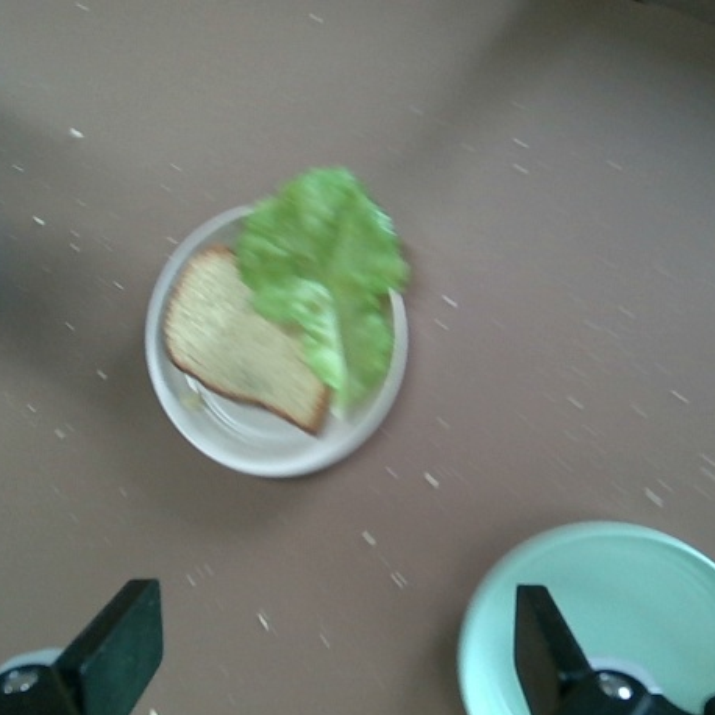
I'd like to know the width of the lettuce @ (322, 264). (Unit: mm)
137 millimetres

